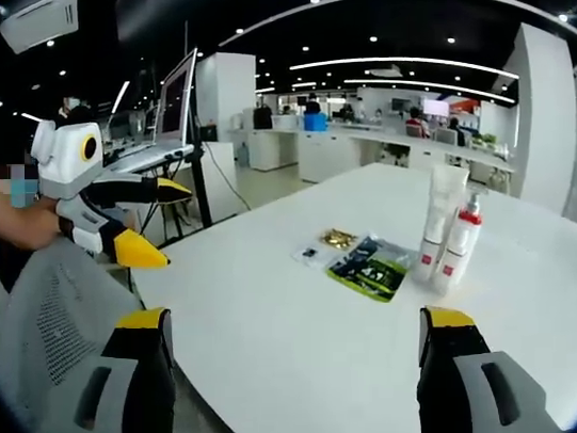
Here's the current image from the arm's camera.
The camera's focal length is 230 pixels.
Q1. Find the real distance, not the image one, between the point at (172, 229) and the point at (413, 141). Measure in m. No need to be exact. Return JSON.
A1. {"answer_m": 2.9}

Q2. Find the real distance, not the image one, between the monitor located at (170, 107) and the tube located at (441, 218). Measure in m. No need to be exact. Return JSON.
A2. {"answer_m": 0.7}

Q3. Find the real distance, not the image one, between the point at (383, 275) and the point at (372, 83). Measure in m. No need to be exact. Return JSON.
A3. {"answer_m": 6.0}

